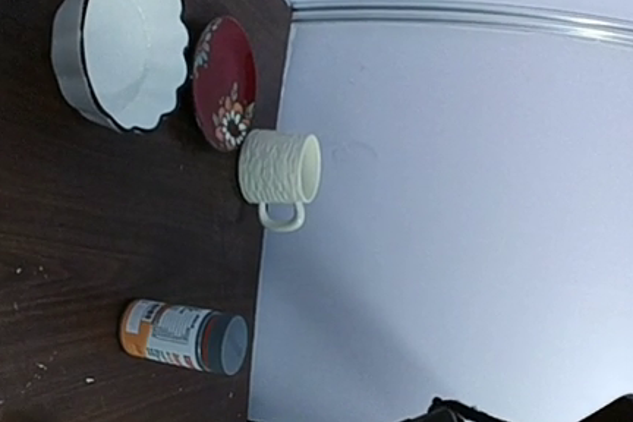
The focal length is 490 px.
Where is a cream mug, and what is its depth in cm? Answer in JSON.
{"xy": [279, 163], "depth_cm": 60.1}
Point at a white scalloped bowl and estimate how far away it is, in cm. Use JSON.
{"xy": [119, 31], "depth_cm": 34.2}
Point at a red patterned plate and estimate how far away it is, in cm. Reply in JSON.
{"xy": [223, 60], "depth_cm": 52.6}
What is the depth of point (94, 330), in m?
0.380
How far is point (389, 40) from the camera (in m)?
0.761
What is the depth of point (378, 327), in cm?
75.3
